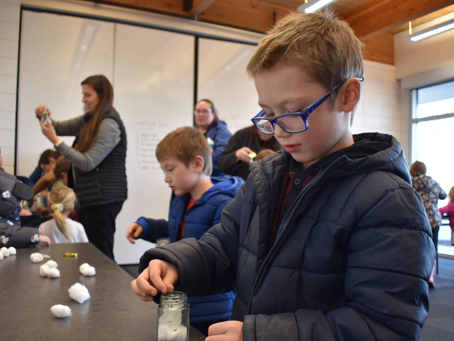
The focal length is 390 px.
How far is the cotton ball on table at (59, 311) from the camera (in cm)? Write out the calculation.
Endpoints: (50, 310), (71, 310)
True span ≈ 4.1 cm
Span in the image = 71 - 50 = 21 px
Depth = focal length × true span / span in the image = 390 × 4.1 / 21 = 76.1 cm
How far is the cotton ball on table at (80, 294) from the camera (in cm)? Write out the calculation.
Endpoints: (71, 286), (87, 299)
True span ≈ 4.8 cm
Span in the image = √((87 - 71)² + (299 - 286)²) = 21 px
Depth = focal length × true span / span in the image = 390 × 4.8 / 21 = 89.1 cm
